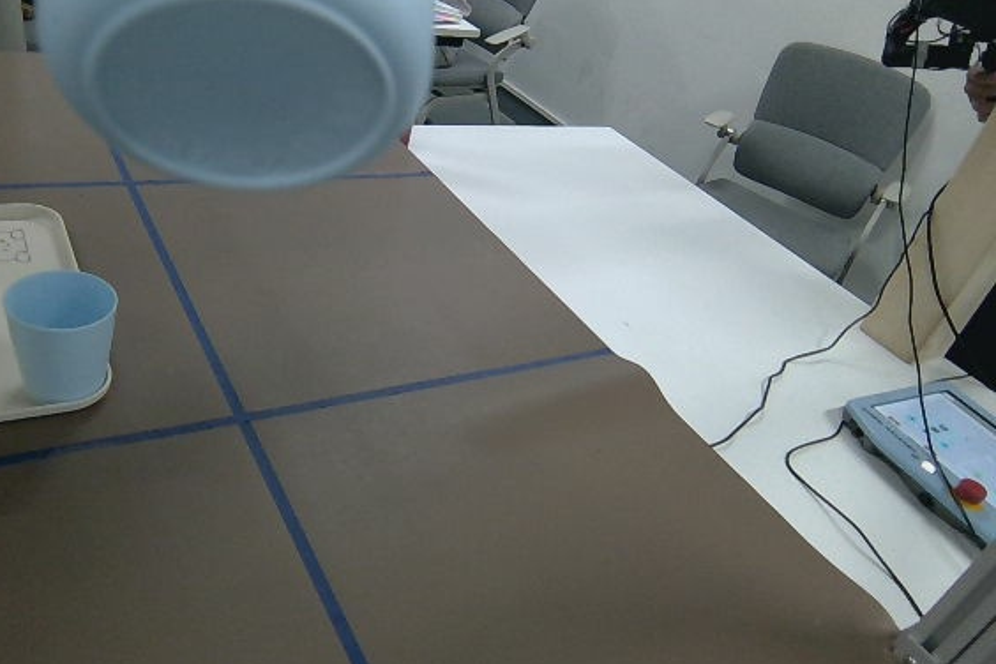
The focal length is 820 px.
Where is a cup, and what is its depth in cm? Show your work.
Location: (60, 309)
Opposite edges: (60, 271), (60, 401)
Apparent span = 401 - 271 = 130 px
Actual span ≈ 9.9 cm
Distance = focal length * actual span / apparent span = 820 * 9.9 / 130 = 62.4 cm
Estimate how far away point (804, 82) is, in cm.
247.0
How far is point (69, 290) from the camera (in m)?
0.625
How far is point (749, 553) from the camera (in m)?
0.655
